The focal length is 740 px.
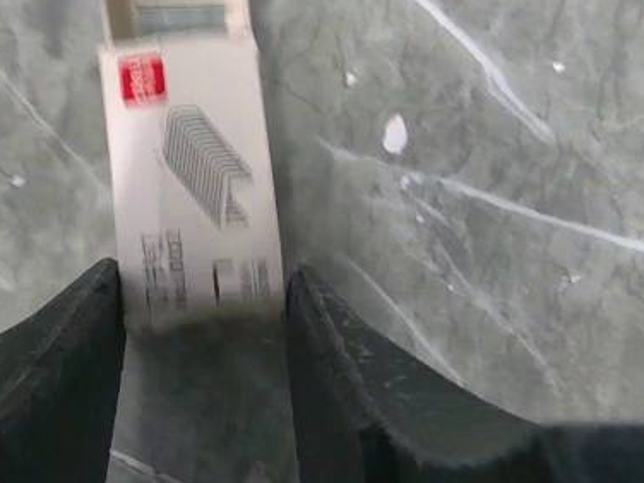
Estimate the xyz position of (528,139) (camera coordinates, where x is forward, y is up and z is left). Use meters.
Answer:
(0.161, 0.022, -0.043)

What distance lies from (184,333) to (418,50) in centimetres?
7.9

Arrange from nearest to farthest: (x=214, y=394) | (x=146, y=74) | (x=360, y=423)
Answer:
(x=360, y=423) < (x=146, y=74) < (x=214, y=394)

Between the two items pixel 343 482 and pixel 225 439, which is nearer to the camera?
pixel 343 482

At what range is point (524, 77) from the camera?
0.162 m

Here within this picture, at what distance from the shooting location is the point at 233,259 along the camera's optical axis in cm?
13.4

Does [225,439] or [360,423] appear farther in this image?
[225,439]

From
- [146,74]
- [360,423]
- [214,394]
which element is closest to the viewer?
[360,423]

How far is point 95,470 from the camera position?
0.114m

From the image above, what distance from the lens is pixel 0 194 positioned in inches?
6.06

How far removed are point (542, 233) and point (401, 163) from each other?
32 mm

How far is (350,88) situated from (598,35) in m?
0.055

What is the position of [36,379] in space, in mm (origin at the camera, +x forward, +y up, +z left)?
(85, -16, 34)

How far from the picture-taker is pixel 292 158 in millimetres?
158

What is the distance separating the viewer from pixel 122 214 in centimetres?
13.2

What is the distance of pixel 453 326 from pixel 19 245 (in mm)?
93

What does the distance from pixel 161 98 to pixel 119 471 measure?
77mm

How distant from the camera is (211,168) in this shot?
0.438 feet

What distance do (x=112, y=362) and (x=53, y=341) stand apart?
0.096 ft

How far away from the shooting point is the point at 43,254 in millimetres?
153

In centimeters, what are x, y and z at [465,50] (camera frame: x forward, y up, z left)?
(16.2, 4.1, -3.1)

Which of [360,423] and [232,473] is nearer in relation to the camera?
[360,423]

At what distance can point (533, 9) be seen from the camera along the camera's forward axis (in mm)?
164
